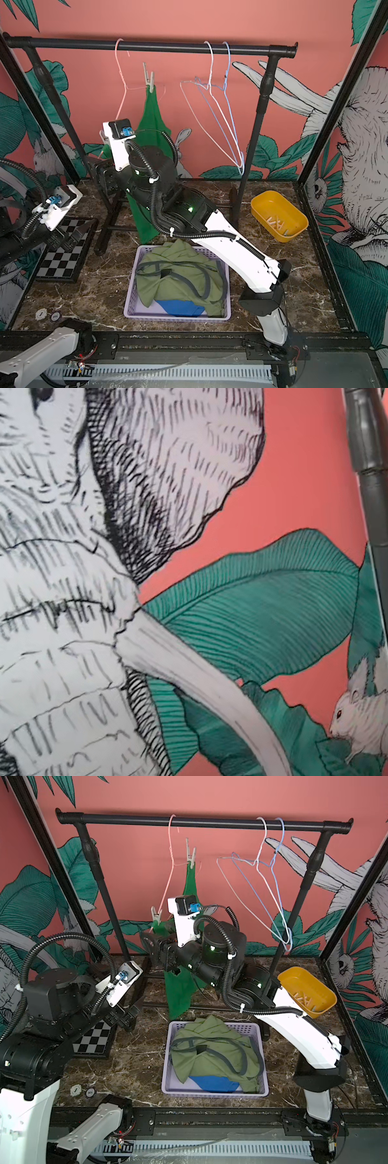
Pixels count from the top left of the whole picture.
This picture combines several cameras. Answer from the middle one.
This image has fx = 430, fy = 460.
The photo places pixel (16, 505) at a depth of 477 millimeters.
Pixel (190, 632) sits 550 millimeters from the camera.
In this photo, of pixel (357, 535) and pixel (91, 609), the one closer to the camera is pixel (91, 609).
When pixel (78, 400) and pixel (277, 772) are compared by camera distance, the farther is pixel (277, 772).
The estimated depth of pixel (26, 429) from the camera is 475 millimeters.
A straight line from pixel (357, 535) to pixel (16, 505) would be 440 millimeters long.
